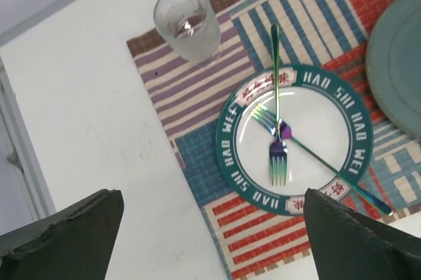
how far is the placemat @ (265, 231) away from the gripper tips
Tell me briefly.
Measured from the fingertips, the placemat @ (265, 231) is 12.0 inches away.
